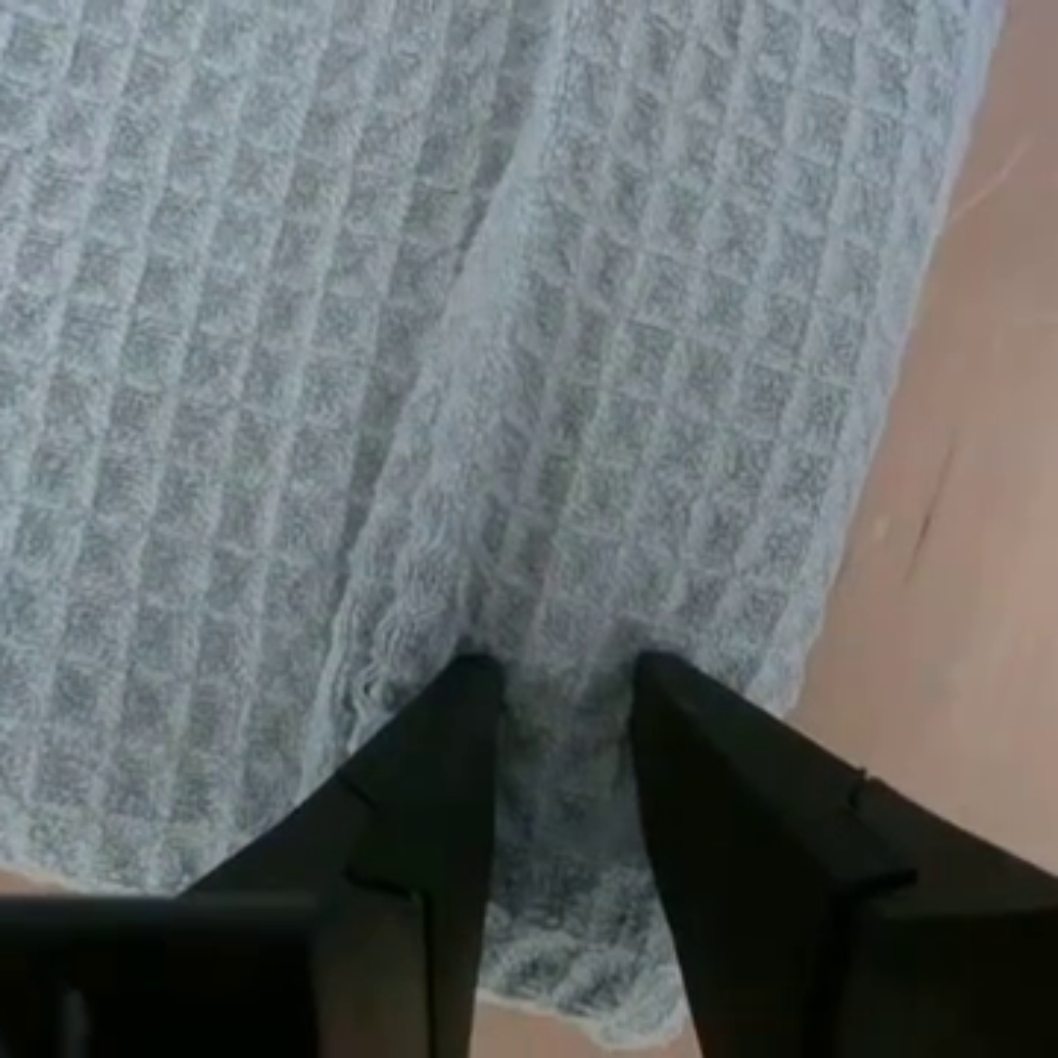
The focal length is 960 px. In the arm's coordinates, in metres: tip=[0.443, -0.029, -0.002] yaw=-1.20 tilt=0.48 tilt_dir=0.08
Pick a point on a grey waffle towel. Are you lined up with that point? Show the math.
Grey waffle towel: at (148, 357)
Going straight down, the gripper lands at: (542, 704)
Offset right in the image ≈ -0.046 m
Offset up in the image ≈ 0.040 m
Image right, in the arm's axes = (cos(yaw), sin(yaw)) = (cos(-1.20), sin(-1.20)) = (0.362, -0.932)
Image up, in the arm's axes = (-sin(yaw), cos(yaw)) = (0.932, 0.362)
Move = offset right × image right + offset up × image up = -0.046 × (0.362, -0.932) + 0.040 × (0.932, 0.362) = (0.021, 0.057) m
Target = tip + move = (0.443, -0.029) + (0.021, 0.057) = (0.464, 0.028) m
Distance to move = √(0.021² + 0.057²) = 0.061 m
Lined up (within 0.02 m)? 0.061 ≥ 0.02, so no
